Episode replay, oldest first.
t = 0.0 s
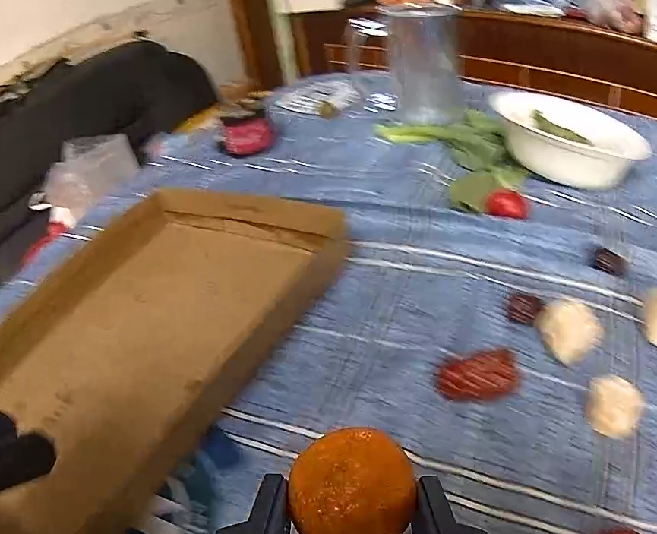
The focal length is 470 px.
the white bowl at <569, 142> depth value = 338 millimeters
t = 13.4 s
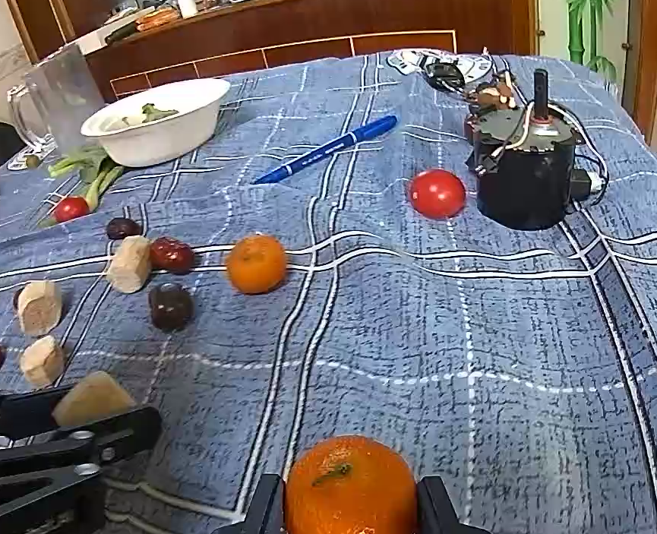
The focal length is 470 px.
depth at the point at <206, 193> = 347 millimeters
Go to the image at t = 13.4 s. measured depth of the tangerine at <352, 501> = 96 millimeters
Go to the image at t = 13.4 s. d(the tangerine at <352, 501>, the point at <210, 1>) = 1226 millimeters
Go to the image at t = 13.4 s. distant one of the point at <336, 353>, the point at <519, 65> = the point at <519, 65>
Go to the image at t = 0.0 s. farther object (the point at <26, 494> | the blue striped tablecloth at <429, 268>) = the blue striped tablecloth at <429, 268>
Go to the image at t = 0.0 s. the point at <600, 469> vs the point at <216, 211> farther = the point at <216, 211>
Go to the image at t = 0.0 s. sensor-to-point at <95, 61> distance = 1152 millimeters
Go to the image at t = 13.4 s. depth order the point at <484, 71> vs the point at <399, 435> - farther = the point at <484, 71>
